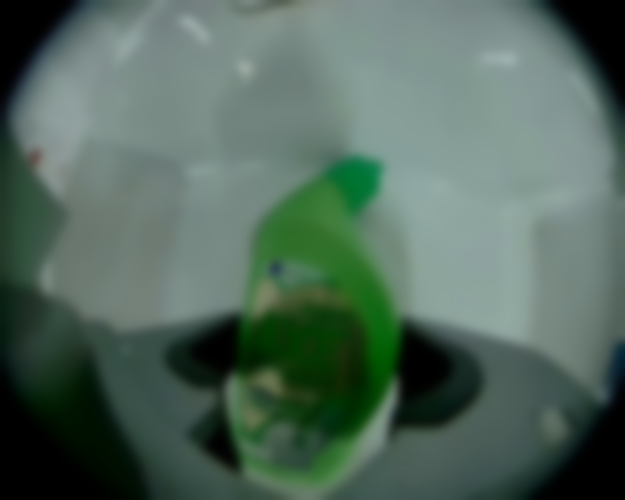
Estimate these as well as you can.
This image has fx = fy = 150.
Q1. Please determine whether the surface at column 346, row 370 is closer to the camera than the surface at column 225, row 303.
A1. Yes

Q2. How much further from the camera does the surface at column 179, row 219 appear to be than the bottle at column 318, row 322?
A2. 2.2 inches

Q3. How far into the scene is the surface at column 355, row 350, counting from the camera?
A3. 2.4 inches

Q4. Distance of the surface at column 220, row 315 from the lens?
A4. 3.2 inches

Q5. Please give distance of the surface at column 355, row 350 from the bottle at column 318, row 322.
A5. 0.9 inches

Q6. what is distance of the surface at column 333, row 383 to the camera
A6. 2.3 inches

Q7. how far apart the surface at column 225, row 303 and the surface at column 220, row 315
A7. 1.2 inches

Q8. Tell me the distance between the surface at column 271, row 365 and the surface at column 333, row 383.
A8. 1.3 inches

